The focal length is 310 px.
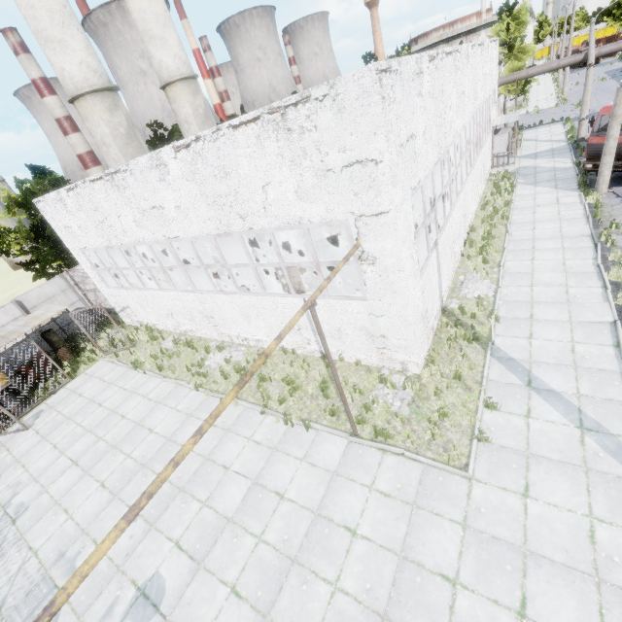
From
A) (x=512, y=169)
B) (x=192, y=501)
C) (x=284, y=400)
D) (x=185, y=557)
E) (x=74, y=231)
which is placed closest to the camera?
(x=185, y=557)

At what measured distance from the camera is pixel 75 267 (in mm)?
20484

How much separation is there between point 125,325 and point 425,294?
1814 cm

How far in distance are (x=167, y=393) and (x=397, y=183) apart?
1152cm

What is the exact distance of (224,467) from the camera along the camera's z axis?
9023mm

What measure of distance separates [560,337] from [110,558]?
1375 centimetres

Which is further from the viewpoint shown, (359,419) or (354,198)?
(359,419)

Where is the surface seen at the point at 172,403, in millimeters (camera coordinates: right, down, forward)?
(-5375, 3602, 12070)

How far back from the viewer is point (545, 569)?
5445 millimetres

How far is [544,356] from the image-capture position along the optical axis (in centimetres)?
897

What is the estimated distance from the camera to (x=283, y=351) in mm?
12297

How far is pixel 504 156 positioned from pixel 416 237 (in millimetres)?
21094

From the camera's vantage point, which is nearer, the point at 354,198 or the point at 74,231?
the point at 354,198

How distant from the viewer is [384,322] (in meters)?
9.18

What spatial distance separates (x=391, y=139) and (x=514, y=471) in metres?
7.64

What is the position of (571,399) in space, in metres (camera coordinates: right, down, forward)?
(6.48, 2.21, 7.72)

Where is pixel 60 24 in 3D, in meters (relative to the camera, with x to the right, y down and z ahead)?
(-13.49, -15.43, 16.77)

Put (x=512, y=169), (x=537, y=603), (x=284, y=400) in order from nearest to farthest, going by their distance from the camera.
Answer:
(x=537, y=603)
(x=284, y=400)
(x=512, y=169)

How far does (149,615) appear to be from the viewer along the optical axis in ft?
21.5

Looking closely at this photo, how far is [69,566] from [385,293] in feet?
35.5

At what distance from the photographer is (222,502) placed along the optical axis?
8156 mm

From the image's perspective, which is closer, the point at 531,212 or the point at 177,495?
the point at 177,495

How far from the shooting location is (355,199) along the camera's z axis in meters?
7.33
